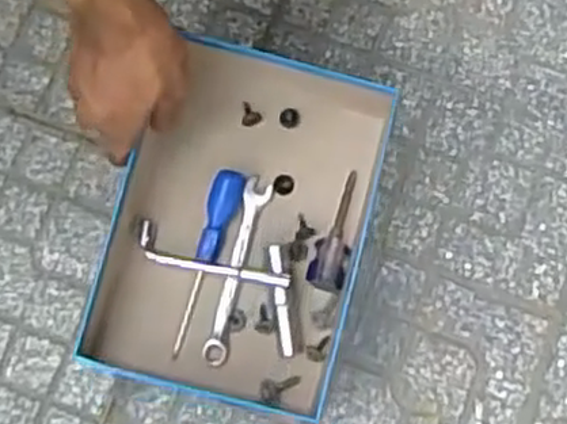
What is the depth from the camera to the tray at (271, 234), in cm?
68.1
